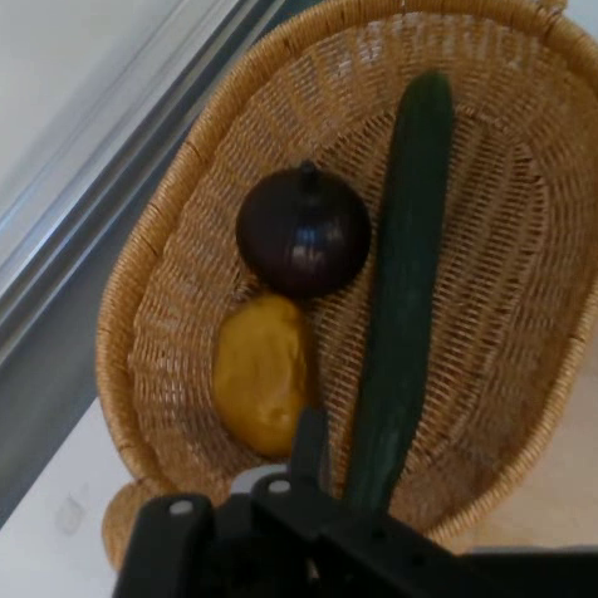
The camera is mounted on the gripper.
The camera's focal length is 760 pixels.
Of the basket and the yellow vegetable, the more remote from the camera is the basket.
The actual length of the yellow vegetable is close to 9.2 centimetres.
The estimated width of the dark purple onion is 8.0 centimetres.
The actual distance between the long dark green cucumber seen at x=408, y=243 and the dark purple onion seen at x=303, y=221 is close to 6.2 centimetres.
